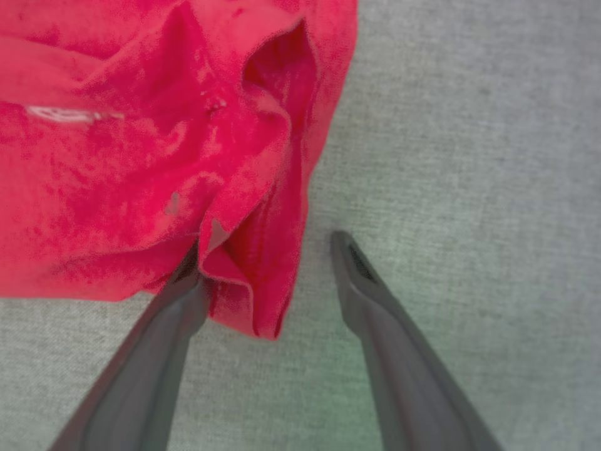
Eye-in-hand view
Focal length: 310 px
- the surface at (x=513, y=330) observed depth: 0.109 m
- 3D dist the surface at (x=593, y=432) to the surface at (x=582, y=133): 0.112 m
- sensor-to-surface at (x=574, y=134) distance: 0.103 m
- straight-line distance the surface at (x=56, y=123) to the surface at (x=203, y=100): 0.043 m
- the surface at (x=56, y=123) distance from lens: 0.079 m
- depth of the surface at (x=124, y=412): 0.053 m
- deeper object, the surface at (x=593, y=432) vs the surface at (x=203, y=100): the surface at (x=593, y=432)
